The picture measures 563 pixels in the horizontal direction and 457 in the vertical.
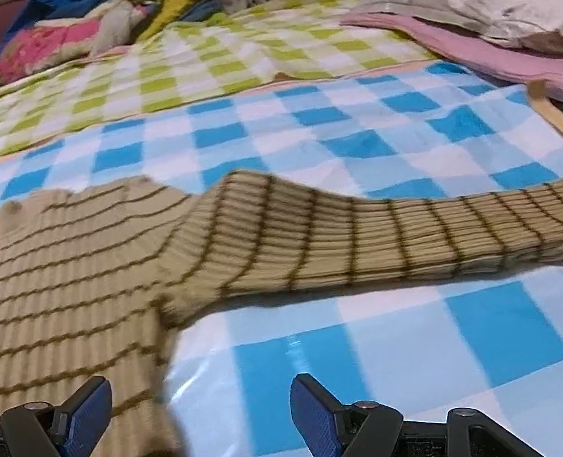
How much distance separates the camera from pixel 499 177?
0.33 meters

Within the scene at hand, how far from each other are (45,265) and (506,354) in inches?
11.53

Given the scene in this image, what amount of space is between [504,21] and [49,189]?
58.0cm

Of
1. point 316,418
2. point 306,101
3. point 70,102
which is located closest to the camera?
point 316,418

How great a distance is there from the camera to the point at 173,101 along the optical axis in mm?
588

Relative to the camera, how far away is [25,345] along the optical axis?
0.21m

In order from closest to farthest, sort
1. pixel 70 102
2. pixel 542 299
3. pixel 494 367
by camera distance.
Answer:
pixel 494 367 → pixel 542 299 → pixel 70 102

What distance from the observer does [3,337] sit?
22.3 centimetres

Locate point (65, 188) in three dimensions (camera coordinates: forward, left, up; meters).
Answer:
(0.410, 0.212, 0.044)

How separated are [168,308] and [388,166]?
0.689 ft

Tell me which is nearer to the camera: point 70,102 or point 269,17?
point 70,102

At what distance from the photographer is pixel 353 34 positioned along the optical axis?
76.3 centimetres

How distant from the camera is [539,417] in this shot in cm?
16.5

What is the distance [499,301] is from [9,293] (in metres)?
0.30

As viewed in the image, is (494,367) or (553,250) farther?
(553,250)

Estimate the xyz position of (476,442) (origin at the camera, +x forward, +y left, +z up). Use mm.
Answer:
(80, -43, -42)

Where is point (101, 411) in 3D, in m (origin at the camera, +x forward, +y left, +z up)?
(0.108, 0.048, -0.050)

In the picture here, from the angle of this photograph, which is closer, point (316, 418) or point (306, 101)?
point (316, 418)

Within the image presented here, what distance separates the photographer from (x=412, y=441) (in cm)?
8.3

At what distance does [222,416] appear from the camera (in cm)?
17.8

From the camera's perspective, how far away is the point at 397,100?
0.51 meters

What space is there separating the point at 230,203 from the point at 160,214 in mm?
82

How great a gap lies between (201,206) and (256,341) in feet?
0.32
